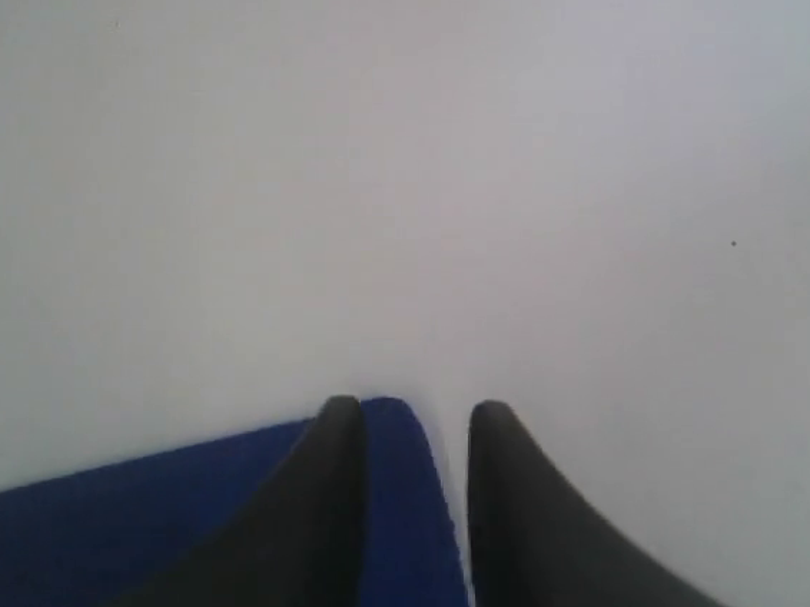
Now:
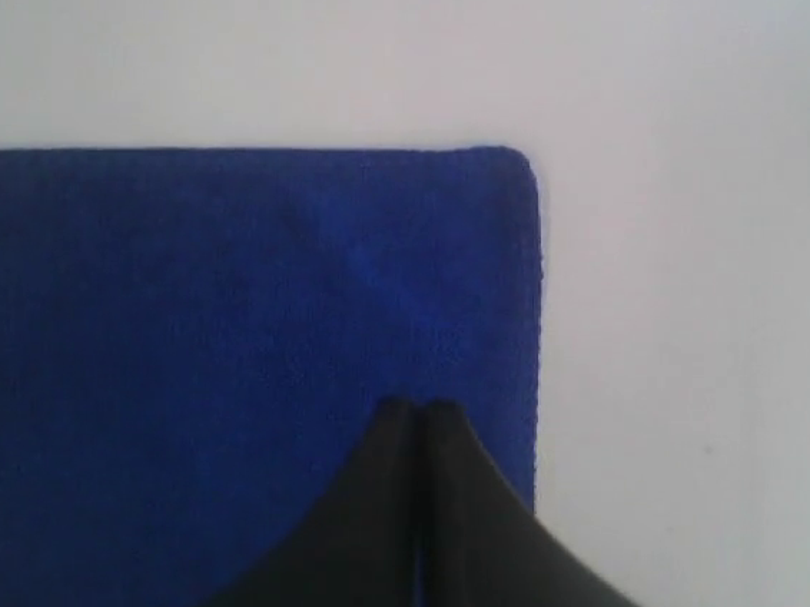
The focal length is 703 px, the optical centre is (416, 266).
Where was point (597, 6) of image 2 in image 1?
[445, 245]
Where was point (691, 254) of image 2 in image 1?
[602, 465]
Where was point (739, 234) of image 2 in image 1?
[643, 432]
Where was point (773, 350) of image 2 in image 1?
[717, 550]
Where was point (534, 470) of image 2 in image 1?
out of view
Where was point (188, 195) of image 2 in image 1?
[50, 532]
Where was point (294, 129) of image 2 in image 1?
[161, 431]
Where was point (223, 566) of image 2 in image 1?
out of view
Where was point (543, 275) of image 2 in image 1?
[454, 526]
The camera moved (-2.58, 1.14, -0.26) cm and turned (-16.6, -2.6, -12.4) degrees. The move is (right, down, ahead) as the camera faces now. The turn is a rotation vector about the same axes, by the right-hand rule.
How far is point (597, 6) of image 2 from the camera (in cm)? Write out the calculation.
Same point in image 1: (445, 245)
Lens distortion: small
Corrected for the turn = (445, 245) rotated by (16.6, 2.6, 12.4) degrees = (506, 46)
Shift in x = 506 - 597 = -91 px
Pixels from centre = 506 - 416 = 90 px
Depth = (focal length · move right - pixels from centre · move ahead) / shift = (703 · (-2.58) - 90 · (-0.26)) / (-91) = (-1813.74 - (-23.4)) / (-91) = -1790.34 / (-91) = 19.7 cm
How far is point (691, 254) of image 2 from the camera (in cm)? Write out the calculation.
Same point in image 1: (602, 465)
Lens distortion: small
Corrected for the turn = (602, 465) rotated by (16.6, 2.6, 12.4) degrees = (603, 296)
Shift in x = 603 - 691 = -88 px
Pixels from centre = 603 - 416 = 187 px
Depth = (focal length · move right - pixels from centre · move ahead) / shift = (703 · (-2.58) - 187 · (-0.26)) / (-88) = (-1813.74 - (-48.62)) / (-88) = -1765.12 / (-88) = 20.1 cm
